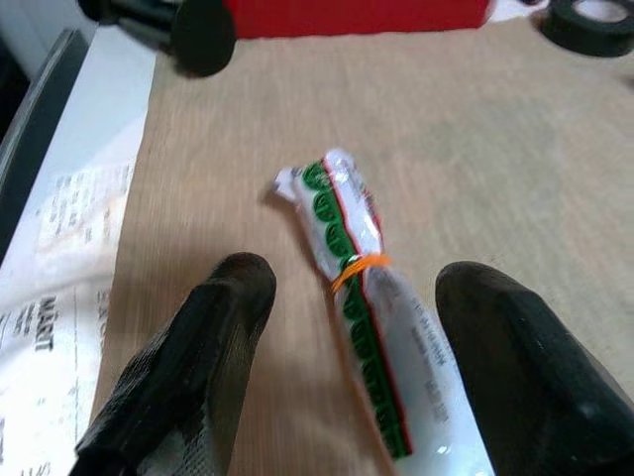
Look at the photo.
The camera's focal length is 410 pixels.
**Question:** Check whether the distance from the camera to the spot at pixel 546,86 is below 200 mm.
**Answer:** Nope

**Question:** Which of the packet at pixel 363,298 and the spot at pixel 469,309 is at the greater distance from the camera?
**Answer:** The packet at pixel 363,298

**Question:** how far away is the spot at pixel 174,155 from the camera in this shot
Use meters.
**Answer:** 0.226 m

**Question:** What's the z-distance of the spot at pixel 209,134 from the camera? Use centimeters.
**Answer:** 23.7 cm

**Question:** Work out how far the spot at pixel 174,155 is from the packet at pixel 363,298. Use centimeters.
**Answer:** 14.2 cm

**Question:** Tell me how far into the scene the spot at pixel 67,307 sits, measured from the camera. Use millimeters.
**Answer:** 167 mm

